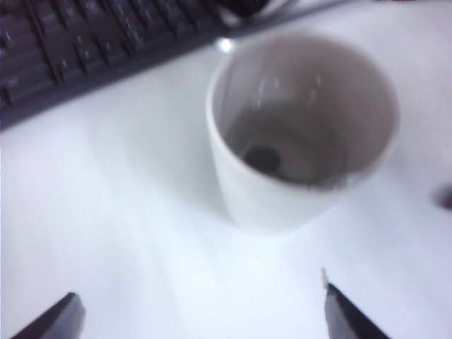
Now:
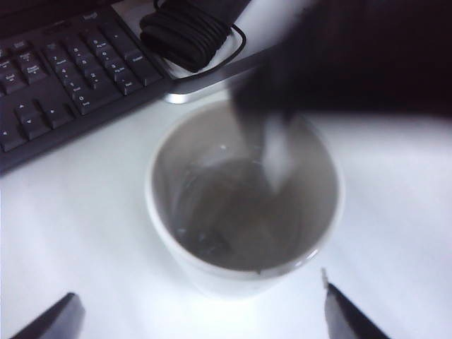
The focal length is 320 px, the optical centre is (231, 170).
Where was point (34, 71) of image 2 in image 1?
[92, 6]
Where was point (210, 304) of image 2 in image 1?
[245, 240]
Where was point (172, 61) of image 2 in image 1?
[225, 4]
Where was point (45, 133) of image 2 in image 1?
[101, 67]
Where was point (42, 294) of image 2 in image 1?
[93, 214]
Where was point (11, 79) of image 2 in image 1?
[70, 12]
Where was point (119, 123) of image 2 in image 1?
[168, 64]
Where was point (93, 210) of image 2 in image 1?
[141, 145]
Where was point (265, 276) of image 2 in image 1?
[316, 195]
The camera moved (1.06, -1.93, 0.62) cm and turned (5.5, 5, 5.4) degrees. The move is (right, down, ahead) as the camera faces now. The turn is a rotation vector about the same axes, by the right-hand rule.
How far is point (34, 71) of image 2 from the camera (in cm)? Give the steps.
Match in image 1: (92, 6)
Lens distortion: small
Corrected for the turn = (92, 6) rotated by (-5.5, -5, -5.4) degrees = (50, 52)
Parallax in y = 52 − 71 = -19 px
Pixels from centre = 52 − 170 = -118 px
Depth = (focal length × move down − pixels from centre × move ahead) ÷ parallax = (320 × (-1.93) − (-118) × 0.62) ÷ (-19) = (-617.6 − (-73.16)) ÷ (-19) = -544.44 ÷ (-19) = 28.7 cm
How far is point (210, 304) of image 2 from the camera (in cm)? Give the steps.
Match in image 1: (245, 240)
Lens distortion: small
Corrected for the turn = (245, 240) rotated by (-5.5, -5, -5.4) degrees = (225, 273)
Parallax in y = 273 − 304 = -31 px
Pixels from centre = 273 − 170 = 103 px
Depth = (focal length × move down − pixels from centre × move ahead) ÷ parallax = (320 × (-1.93) − 103 × 0.62) ÷ (-31) = (-617.6 − 63.86) ÷ (-31) = -681.46 ÷ (-31) = 22.0 cm
